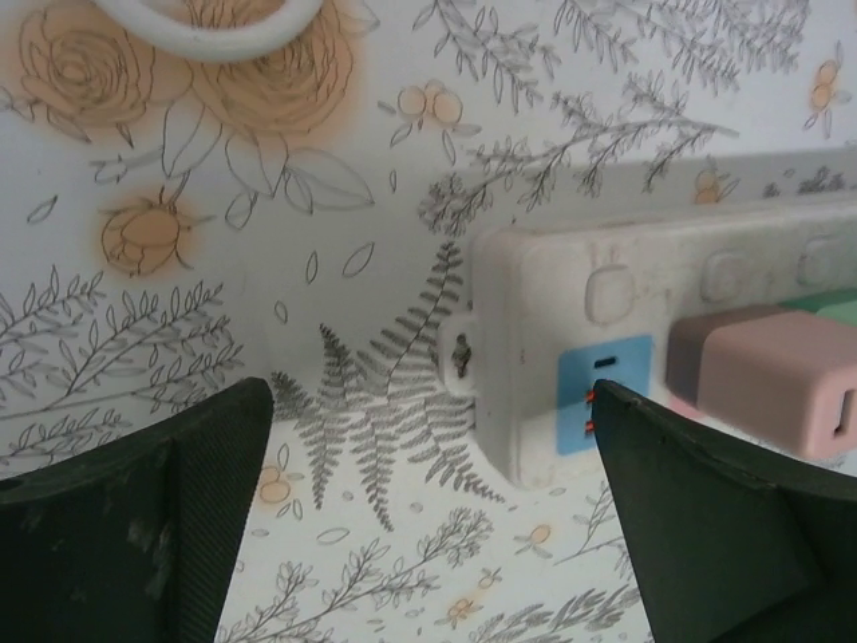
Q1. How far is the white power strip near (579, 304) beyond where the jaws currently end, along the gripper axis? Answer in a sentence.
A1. The fingertips would draw even with the white power strip near (579, 304) after a forward move of 0.6 inches.

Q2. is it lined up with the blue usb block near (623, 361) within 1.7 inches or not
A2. Nope

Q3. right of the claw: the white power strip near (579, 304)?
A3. Yep

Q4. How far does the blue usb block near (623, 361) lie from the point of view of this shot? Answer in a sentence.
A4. The depth of the blue usb block near (623, 361) is 6.2 inches.

